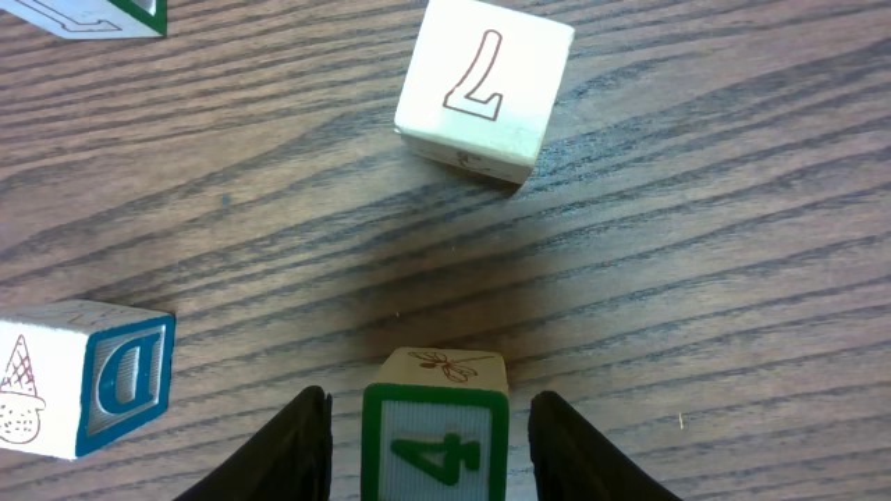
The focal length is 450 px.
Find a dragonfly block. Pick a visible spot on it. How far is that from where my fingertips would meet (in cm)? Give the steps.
Where the fingertips would meet: at (440, 414), depth ~ 9.5 cm
Dragonfly block: at (435, 405), depth ~ 8.6 cm
Ahead = object depth - fingertip depth = 8.6 - 9.5 = -0.9 cm
Right of the fingertips ~ -0.1 cm
Down from the fingertips ~ -0.5 cm
Total distance = sqrt(ahead**2 + right**2 + down**2) = sqrt((-0.9)**2 + (-0.1)**2 + (-0.5)**2) = 1.0 cm
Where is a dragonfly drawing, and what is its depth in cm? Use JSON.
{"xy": [460, 373], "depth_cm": 9.7}
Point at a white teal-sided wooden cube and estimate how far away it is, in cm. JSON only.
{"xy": [85, 348], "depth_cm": 10.0}
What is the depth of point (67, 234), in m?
0.132
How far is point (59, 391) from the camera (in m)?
0.101
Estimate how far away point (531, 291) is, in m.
0.119
